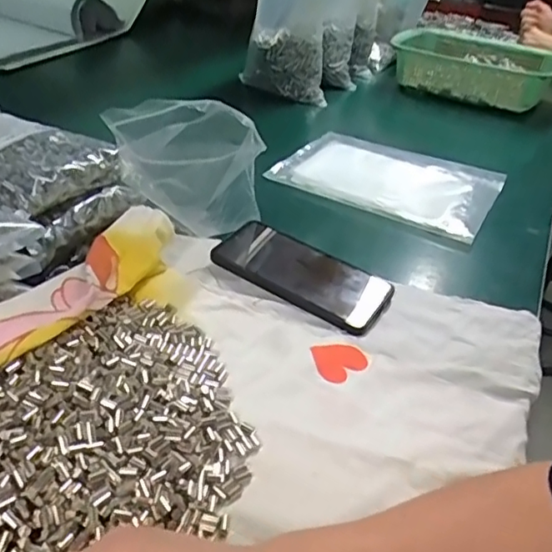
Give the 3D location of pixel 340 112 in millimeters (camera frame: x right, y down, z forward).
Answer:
(131, -332, 1159)

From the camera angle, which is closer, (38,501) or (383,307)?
(38,501)

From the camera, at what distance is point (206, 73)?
1151mm

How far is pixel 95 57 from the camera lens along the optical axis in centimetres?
113.7

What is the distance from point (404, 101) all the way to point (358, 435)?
0.82 metres

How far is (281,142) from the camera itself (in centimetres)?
103.2

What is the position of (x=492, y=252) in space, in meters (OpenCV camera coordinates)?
(0.232, -0.025, 0.612)

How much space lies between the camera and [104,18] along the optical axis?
3.713 ft

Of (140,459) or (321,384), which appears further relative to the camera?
(321,384)

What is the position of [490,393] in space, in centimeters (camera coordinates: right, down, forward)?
(16.5, 9.1, 44.0)

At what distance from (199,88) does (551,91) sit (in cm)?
62.9

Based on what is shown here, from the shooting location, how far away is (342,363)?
45.3cm

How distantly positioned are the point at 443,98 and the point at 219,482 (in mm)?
876

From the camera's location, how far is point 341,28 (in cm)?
100.4

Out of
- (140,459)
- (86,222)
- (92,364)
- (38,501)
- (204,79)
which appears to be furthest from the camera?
(204,79)

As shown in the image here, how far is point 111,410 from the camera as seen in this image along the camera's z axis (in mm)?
369

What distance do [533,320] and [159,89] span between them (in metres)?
0.94

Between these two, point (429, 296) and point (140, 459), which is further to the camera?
point (429, 296)

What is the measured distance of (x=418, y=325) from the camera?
501mm

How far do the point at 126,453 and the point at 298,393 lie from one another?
13.3 centimetres

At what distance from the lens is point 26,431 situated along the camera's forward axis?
0.35 meters

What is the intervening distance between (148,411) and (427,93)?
86.3cm

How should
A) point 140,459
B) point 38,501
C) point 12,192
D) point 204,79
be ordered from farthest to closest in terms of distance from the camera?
point 204,79 > point 12,192 > point 140,459 > point 38,501
